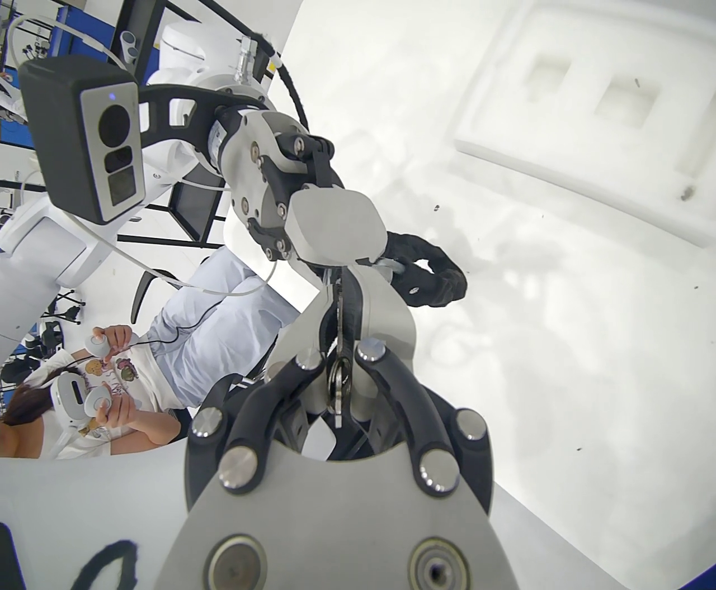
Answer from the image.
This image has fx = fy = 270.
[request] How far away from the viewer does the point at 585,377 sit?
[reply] 0.309 m
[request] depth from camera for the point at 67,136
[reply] 0.097 m
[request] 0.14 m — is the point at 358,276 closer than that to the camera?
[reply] yes
